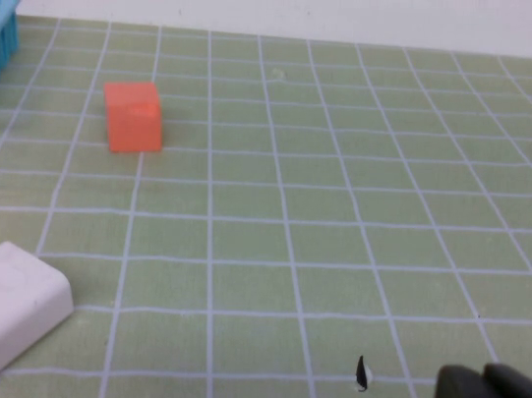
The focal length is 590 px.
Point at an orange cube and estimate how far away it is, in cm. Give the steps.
Location: (132, 102)
Edge pixels: (132, 83), (134, 151)
Span in pixels = √((134 - 132)² + (151 - 83)²) = 68 px
Actual span ≈ 4.9 cm
Depth = focal length × actual span / span in pixels = 590 × 4.9 / 68 = 42.5 cm
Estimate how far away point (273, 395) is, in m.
0.281
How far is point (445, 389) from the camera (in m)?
0.106
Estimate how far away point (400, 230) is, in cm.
38.9
